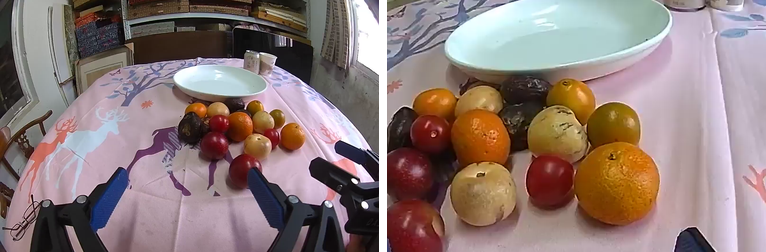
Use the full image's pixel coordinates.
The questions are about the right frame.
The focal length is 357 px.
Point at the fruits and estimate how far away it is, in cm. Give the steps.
Position in the image: (501, 153)
Edges: (450, 138), (509, 136)
Apparent size = √((509 − 450)² + (138 − 136)²) = 59 px
True size ≈ 4.0 cm
Depth = focal length × true size / apparent size = 357 × 4.0 / 59 = 24.2 cm
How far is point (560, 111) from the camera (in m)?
0.237
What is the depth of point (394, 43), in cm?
55.7
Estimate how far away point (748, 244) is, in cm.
15.9
